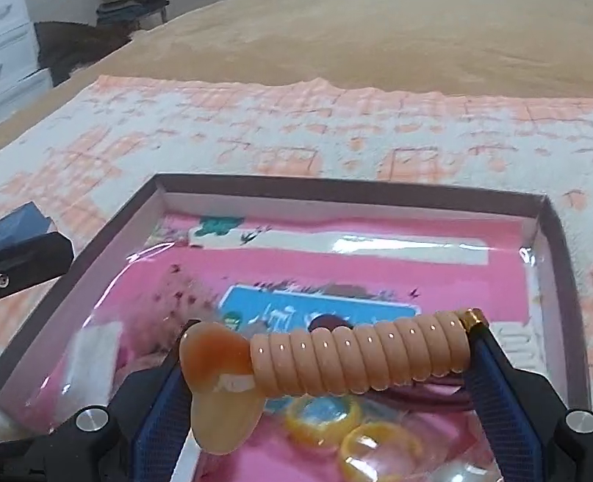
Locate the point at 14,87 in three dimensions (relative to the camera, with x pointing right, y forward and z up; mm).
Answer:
(-1018, 1310, 519)

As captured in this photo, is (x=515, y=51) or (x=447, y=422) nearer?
(x=447, y=422)

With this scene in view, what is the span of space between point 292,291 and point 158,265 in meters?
0.110

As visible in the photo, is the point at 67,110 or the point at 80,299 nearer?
the point at 80,299

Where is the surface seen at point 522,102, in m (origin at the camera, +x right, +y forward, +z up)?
(0.269, 0.472, 0.164)

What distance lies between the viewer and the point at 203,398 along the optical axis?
10.4 centimetres

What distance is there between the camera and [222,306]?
28.2 cm

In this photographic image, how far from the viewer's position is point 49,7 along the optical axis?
1741 millimetres

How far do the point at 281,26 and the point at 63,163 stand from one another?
2.096 feet

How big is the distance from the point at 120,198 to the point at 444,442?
354 mm

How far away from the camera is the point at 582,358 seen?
172mm

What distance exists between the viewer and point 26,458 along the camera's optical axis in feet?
0.220

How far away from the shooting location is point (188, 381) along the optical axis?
10.1 cm

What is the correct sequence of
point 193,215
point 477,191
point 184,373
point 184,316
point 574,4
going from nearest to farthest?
point 184,373 → point 184,316 → point 477,191 → point 193,215 → point 574,4

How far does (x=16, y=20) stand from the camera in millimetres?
1272

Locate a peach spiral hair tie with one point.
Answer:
[341,347]

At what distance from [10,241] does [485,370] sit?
0.595ft

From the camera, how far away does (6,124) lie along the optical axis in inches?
26.57
